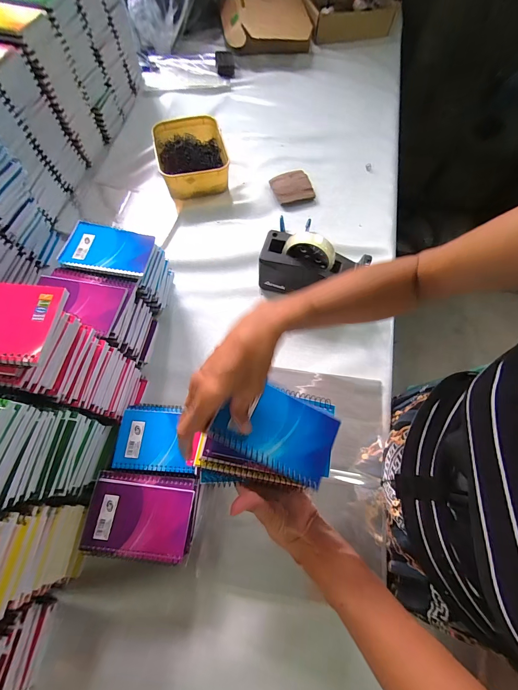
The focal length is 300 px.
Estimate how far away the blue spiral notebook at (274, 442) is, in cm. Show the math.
Edge pixels: (214, 416), (331, 459)
Physical span ≈ 13.5 cm
Apparent span = sqrt((331 - 214)^2 + (459 - 416)^2) = 125 px
Depth = focal length * physical span / apparent span = 300 * 13.5 / 125 = 32.4 cm
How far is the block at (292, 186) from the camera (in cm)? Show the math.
Edge pixels: (272, 194), (311, 182)
Physical span ≈ 9.6 cm
Apparent span = sqrt((311 - 272)^2 + (194 - 182)^2) = 41 px
Depth = focal length * physical span / apparent span = 300 * 9.6 / 41 = 70.2 cm
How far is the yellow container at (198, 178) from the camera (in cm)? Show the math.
Edge pixels: (184, 117), (199, 198)
Physical span ≈ 19.8 cm
Apparent span = sqrt((199 - 184)^2 + (198 - 117)^2) = 82 px
Depth = focal length * physical span / apparent span = 300 * 19.8 / 82 = 72.4 cm
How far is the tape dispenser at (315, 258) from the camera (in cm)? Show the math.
Edge pixels: (258, 258), (370, 263)
Physical span ≈ 21.2 cm
Apparent span = sqrt((370 - 258)^2 + (263 - 258)^2) = 112 px
Depth = focal length * physical span / apparent span = 300 * 21.2 / 112 = 56.8 cm
